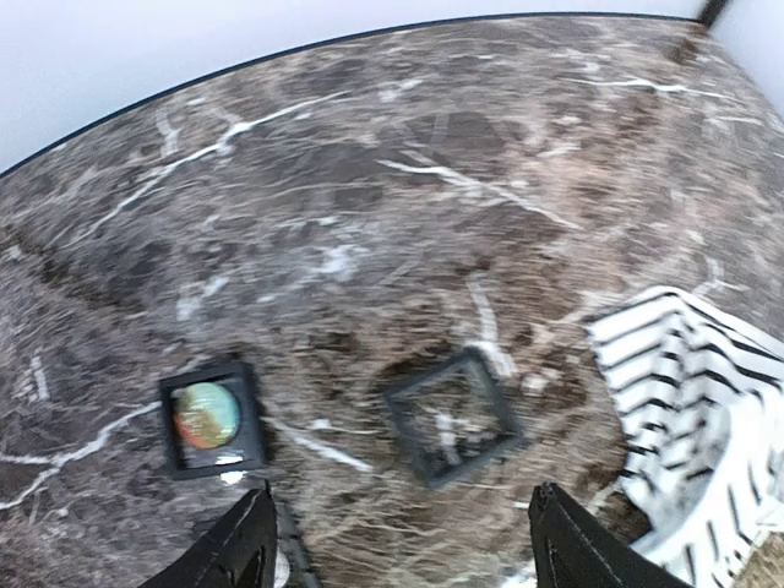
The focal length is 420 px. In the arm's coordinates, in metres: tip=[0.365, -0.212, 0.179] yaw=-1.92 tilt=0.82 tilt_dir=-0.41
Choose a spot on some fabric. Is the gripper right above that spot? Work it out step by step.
Fabric: at (692, 374)
Going straight down, the gripper lands at: (379, 482)
Error right in the picture ≈ 0.232 m
Error up in the picture ≈ 0.052 m
Picture right, in the arm's axes = (cos(yaw), sin(yaw)) = (cos(-1.92), sin(-1.92)) = (-0.342, -0.940)
Picture up, in the arm's axes = (-sin(yaw), cos(yaw)) = (0.940, -0.342)
Move = error right × picture right + error up × picture up = 0.232 × (-0.342, -0.940) + 0.052 × (0.940, -0.342) = (-0.030, -0.236) m
New position = tip + move = (0.365, -0.212) + (-0.030, -0.236) = (0.335, -0.448) m
Distance to move = √((-0.030)² + (-0.236)²) = 0.238 m
Lined up (within 0.02 m)? 0.238 ≥ 0.02, so no
